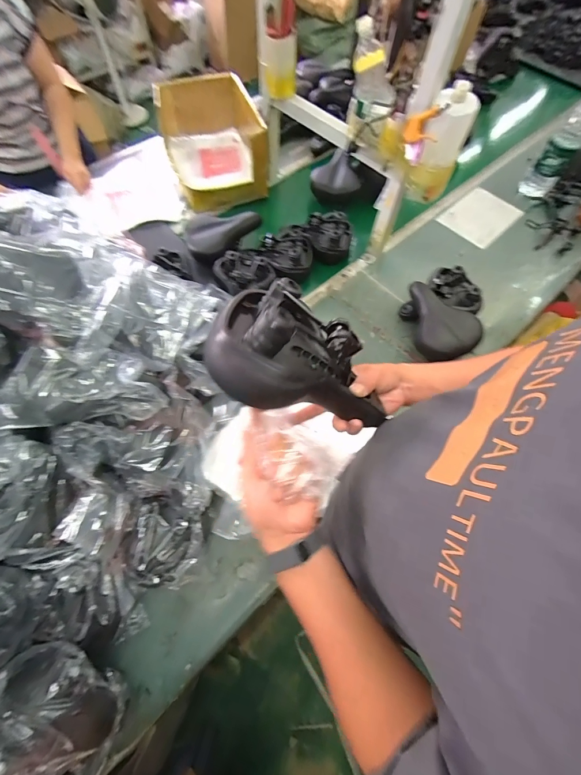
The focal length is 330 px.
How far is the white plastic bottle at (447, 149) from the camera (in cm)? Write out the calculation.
Edges: (470, 83), (413, 200)
Actual size ≈ 31.0 cm
Size in the image = √((470 − 413)² + (200 − 83)²) = 130 px
Depth = focal length × actual size ÷ size in the image = 330 × 31.0 ÷ 130 = 78.7 cm
